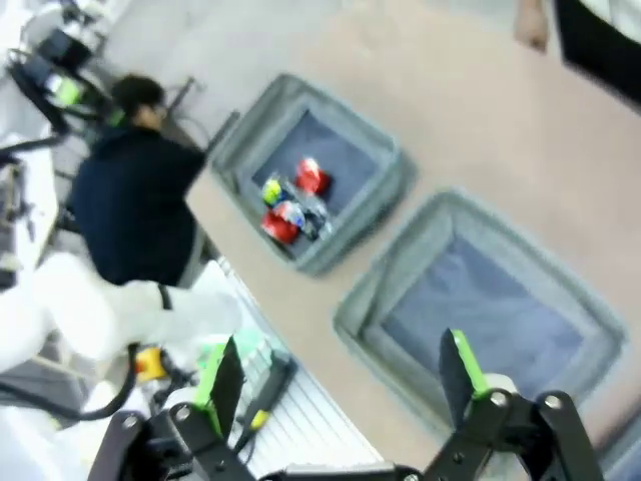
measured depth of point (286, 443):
26.0 inches
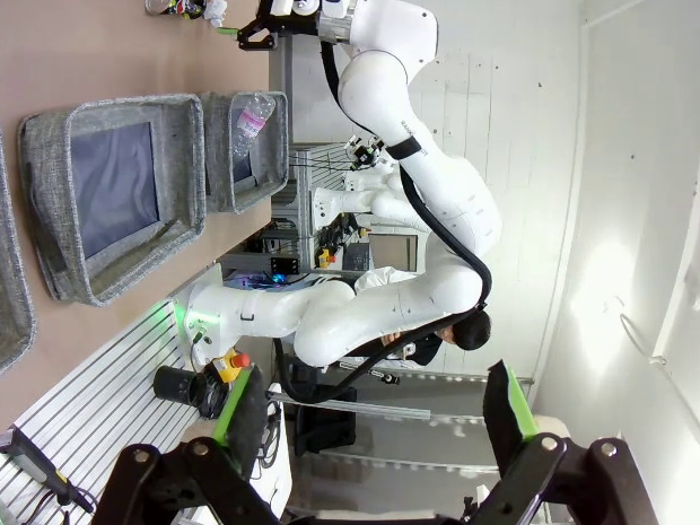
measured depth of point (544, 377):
142.1 inches
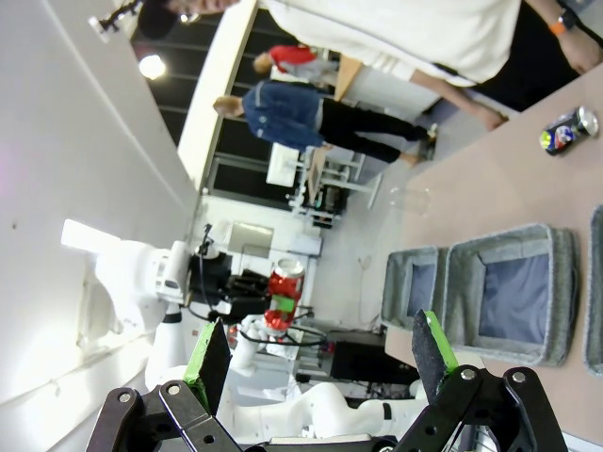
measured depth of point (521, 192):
23.5 inches
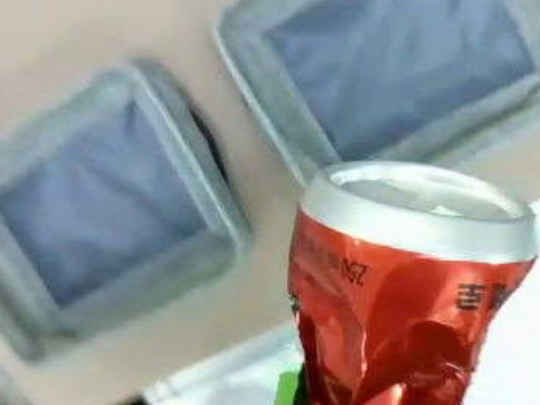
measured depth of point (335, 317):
4.1 inches
